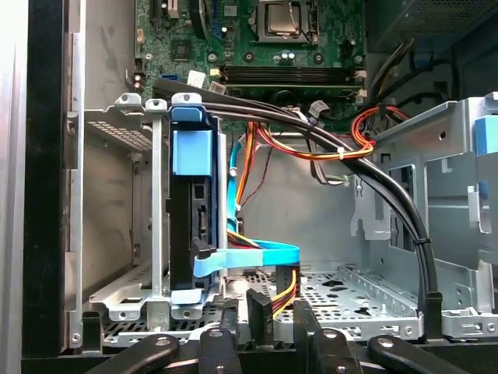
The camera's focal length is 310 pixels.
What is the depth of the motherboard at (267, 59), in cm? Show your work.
Real span ≈ 23.9 cm
Edge pixels: (135, 59), (362, 59)
Span in the image = 362 − 135 = 227 px
Depth = focal length × real span / span in the image = 310 × 23.9 / 227 = 32.6 cm
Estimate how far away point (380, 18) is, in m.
0.31
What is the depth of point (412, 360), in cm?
9.2
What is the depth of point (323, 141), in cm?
25.8
